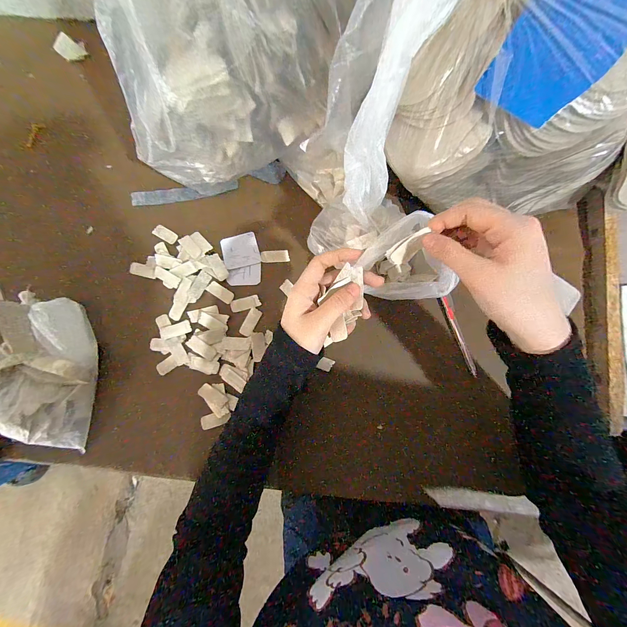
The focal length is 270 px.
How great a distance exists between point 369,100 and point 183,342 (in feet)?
1.163

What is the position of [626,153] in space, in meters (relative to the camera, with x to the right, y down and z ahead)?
(0.320, -0.163, 0.275)

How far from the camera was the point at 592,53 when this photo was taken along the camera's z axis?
0.725ft

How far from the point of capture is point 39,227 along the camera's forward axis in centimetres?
41.4

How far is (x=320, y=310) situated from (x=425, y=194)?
8.64 inches

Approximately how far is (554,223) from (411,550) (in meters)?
0.491

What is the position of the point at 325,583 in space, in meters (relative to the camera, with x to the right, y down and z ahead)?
(0.011, 0.259, 0.258)

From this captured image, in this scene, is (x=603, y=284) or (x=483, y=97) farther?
(x=603, y=284)

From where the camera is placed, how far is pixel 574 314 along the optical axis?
14.71 inches

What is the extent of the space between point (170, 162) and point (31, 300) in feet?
0.898

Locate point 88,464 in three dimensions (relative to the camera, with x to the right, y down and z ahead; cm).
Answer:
(-30.8, 20.6, 36.8)

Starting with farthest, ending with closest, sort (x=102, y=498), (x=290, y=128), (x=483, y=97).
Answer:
(x=102, y=498)
(x=290, y=128)
(x=483, y=97)

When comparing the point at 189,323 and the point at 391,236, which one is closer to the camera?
the point at 391,236

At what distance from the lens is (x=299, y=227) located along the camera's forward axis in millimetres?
406

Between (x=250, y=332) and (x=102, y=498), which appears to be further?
(x=102, y=498)

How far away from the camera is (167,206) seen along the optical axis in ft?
1.346

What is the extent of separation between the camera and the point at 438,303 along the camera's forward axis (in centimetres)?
37.8

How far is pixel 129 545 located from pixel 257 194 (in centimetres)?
131.4

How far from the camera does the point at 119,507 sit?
1.007 m

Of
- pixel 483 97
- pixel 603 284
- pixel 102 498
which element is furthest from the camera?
pixel 102 498

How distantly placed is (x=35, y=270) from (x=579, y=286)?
78.0 cm

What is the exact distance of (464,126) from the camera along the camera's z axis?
0.261m

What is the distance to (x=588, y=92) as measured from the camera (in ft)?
0.746
